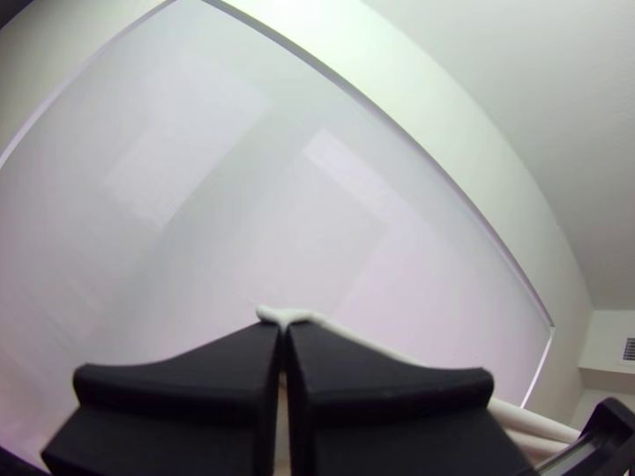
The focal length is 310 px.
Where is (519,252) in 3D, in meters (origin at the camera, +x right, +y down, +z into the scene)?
(0.691, 0.045, 0.866)

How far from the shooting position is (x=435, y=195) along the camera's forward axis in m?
0.793

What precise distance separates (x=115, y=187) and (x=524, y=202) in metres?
1.250

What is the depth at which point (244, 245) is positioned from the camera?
618 millimetres

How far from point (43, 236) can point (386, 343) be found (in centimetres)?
84.3

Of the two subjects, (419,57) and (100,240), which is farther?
(419,57)

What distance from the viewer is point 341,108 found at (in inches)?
29.38

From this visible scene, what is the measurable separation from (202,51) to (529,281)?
1251mm

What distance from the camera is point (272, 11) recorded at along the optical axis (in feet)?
2.415

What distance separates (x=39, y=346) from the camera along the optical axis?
43.0 centimetres

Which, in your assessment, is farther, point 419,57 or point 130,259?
point 419,57

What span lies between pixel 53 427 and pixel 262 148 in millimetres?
851

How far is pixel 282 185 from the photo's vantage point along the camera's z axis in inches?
26.07

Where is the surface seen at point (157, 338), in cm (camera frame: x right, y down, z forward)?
(-32.1, 20.5, 53.3)

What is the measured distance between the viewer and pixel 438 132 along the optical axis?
815mm

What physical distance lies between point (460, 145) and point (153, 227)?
0.875 metres

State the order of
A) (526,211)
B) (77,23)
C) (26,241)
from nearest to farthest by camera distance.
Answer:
(26,241), (77,23), (526,211)

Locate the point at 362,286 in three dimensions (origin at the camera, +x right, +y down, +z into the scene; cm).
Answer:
(10.2, 11.1, 68.3)

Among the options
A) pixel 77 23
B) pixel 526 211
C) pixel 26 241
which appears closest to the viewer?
pixel 26 241

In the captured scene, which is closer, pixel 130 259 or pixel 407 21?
pixel 130 259

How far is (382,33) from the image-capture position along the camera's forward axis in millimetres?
838

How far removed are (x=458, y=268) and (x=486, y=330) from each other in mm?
227

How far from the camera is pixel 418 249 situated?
2.444 feet
